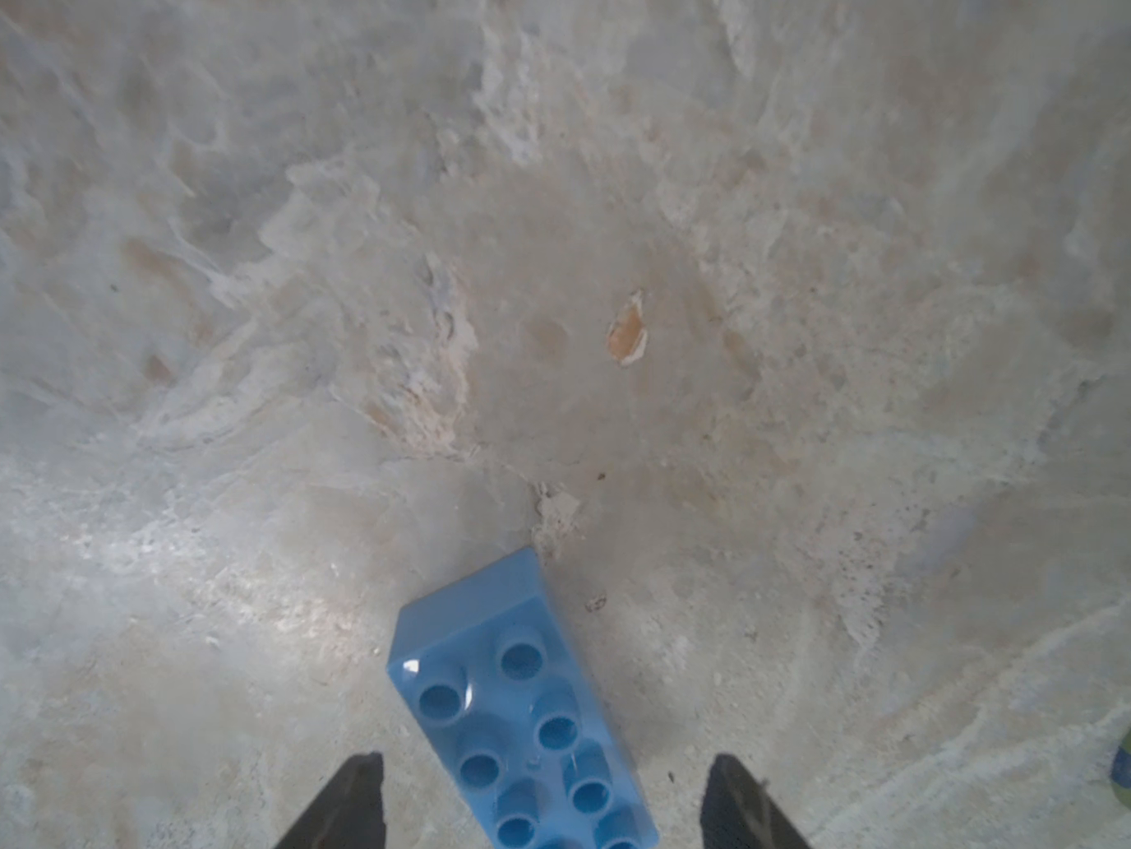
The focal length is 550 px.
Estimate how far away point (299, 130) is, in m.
0.094
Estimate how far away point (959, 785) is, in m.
0.151
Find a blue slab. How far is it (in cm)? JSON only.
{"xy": [482, 669], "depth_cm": 10.3}
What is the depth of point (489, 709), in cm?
10.5
